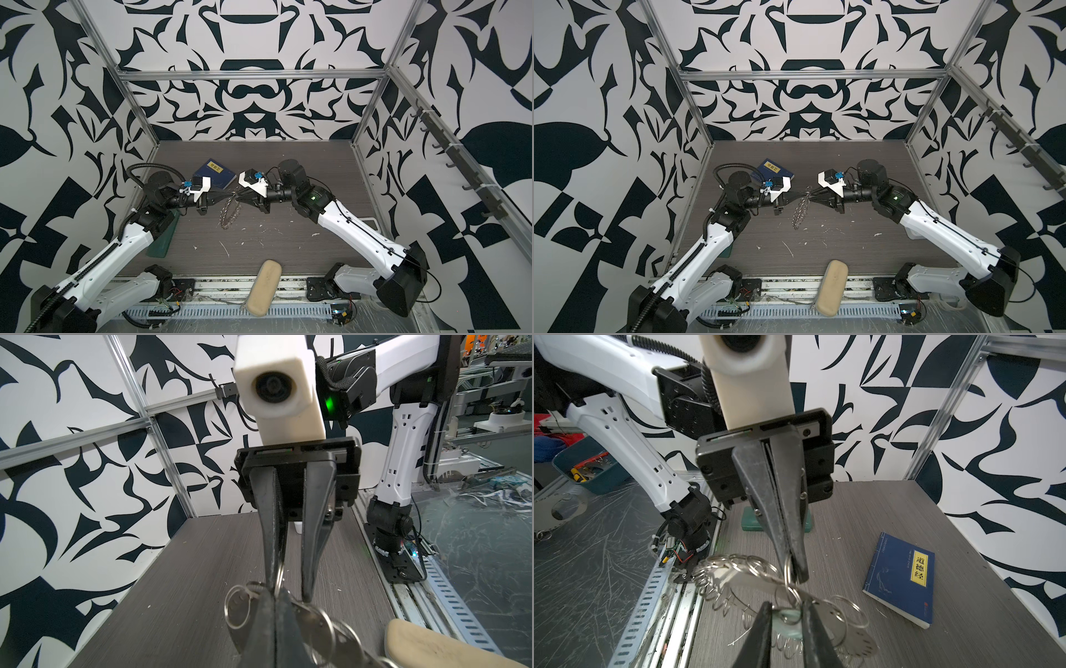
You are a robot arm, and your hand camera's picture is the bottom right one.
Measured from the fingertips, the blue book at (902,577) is 17.4 in away.
